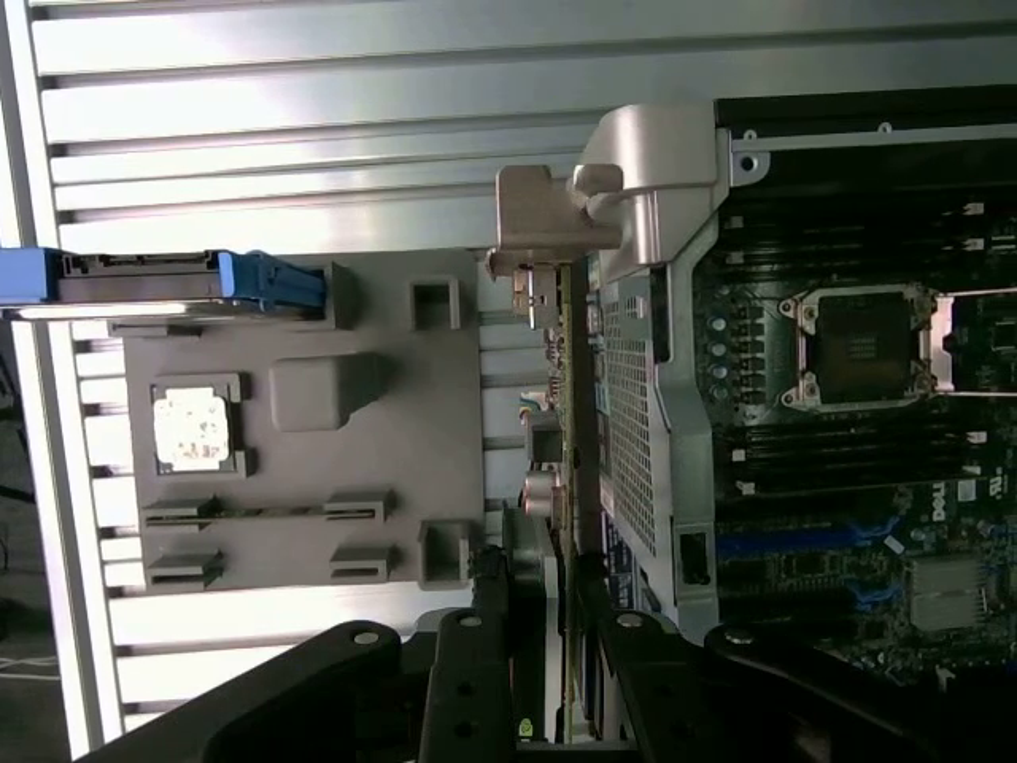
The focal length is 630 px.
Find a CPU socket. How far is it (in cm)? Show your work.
Location: (863, 334)
Edges: (797, 349), (927, 347)
Size in pixels = √((927 - 797)² + (349 - 347)²) = 130 px
Physical size ≈ 8.0 cm
Distance from the camera = focal length × physical size / size in pixels = 630 × 8.0 / 130 = 38.8 cm
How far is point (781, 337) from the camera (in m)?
0.377
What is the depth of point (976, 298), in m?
0.381
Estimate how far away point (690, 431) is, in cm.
23.0
